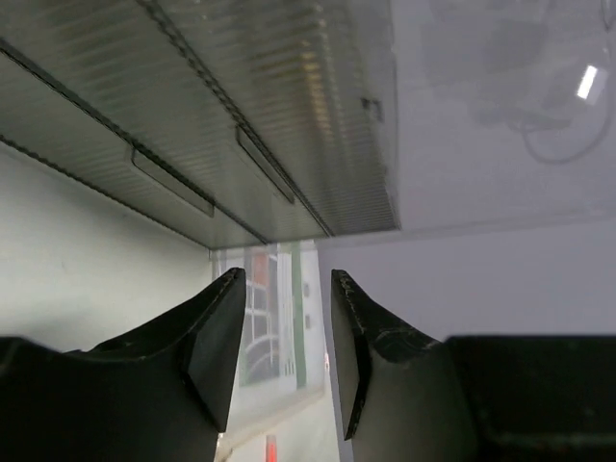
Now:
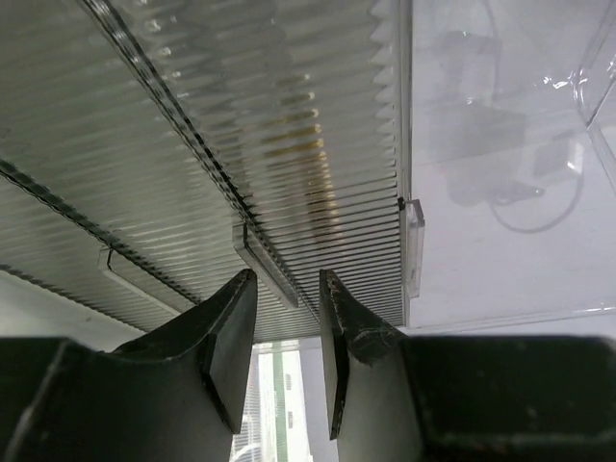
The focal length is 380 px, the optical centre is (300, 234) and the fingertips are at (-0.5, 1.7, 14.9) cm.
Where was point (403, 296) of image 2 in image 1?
[391, 200]
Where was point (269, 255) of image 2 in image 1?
[264, 156]
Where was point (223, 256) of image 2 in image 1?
[226, 157]
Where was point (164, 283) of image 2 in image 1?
[180, 181]
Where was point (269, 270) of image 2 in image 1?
[265, 170]
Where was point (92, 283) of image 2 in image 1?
[123, 181]
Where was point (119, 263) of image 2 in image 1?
[142, 162]
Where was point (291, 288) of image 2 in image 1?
[287, 187]
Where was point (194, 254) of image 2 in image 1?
[201, 154]
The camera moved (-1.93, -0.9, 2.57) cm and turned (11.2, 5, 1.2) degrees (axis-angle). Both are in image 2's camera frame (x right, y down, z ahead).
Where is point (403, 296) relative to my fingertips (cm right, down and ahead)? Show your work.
Same point in image 1: (391, 200)
Lens distortion: small
Without the rotation = (391, 200) rotated by (-11.2, -5, -1.2) degrees = (357, 273)
Parallax in x = 357 - 403 = -46 px
Pixels from centre = 357 - 300 = 57 px
Depth = (focal length * move right - pixels from centre * move ahead) / parallax = (380 * (-1.93) - 57 * 2.57) / (-46) = (-733.4 - 146.49) / (-46) = -879.89 / (-46) = 19.1 cm
Right of the camera = (x - centre x) * depth / focal length = (403 - 300) * 19.1 / 380 = 5.2 cm
Down from the camera = (y - centre y) * depth / focal length = (296 - 234) * 19.1 / 380 = 3.1 cm
From the fingertips = (right, down, depth) - fingertips = (5.2, 3.1, 19.1) - (-0.5, 1.7, 14.9) = (5.7, 1.4, 4.2) cm
Between the fingers? no
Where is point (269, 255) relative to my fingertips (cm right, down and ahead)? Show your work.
Same point in image 1: (264, 156)
Lens distortion: small
Without the rotation = (264, 156) rotated by (-11.2, -5, -1.2) degrees = (230, 232)
Parallax in x = 230 - 269 = -39 px
Pixels from centre = 230 - 300 = -70 px
Depth = (focal length * move right - pixels from centre * move ahead) / parallax = (380 * (-1.93) - (-70) * 2.57) / (-39) = (-733.4 - (-179.9)) / (-39) = -553.5 / (-39) = 14.2 cm
Right of the camera = (x - centre x) * depth / focal length = (269 - 300) * 14.2 / 380 = -1.2 cm
Down from the camera = (y - centre y) * depth / focal length = (255 - 234) * 14.2 / 380 = 0.8 cm
From the fingertips = (right, down, depth) - fingertips = (-1.2, 0.8, 14.2) - (-0.5, 1.7, 14.9) = (-0.7, -0.9, -0.7) cm
Between the fingers? maybe
